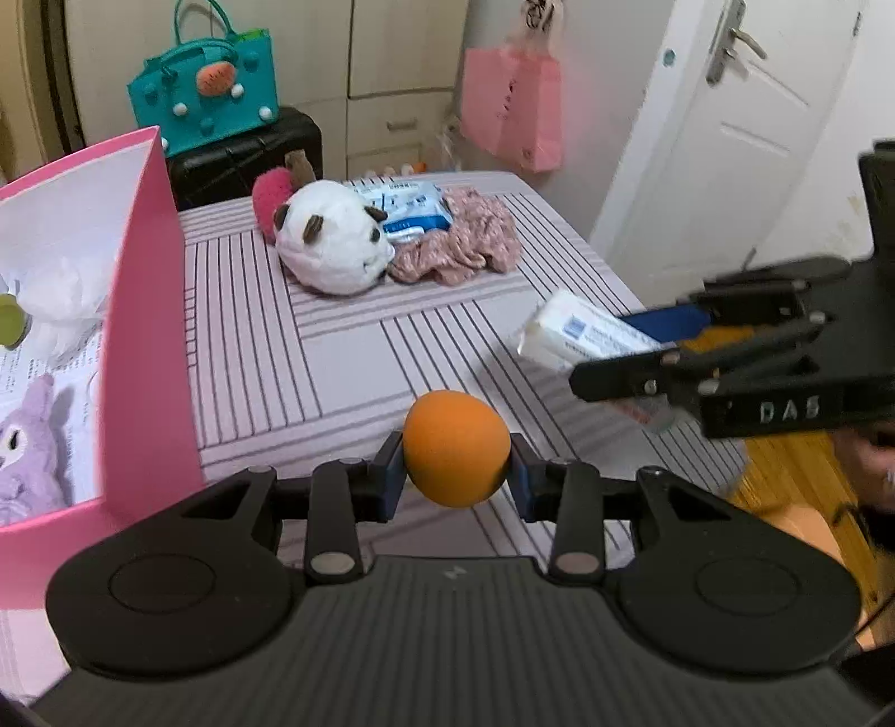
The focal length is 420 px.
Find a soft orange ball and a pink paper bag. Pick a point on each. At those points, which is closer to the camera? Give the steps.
Soft orange ball: at (455, 438), depth ≈ 13.7 cm
Pink paper bag: at (510, 109), depth ≈ 85.5 cm
Comparison: 13.7 < 85.5
Answer: soft orange ball
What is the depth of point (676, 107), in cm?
65.1
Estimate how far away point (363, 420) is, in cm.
22.9
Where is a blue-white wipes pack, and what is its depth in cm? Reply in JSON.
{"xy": [414, 205], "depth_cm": 31.8}
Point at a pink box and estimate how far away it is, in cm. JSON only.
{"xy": [144, 450], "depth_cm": 11.8}
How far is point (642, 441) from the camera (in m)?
0.24
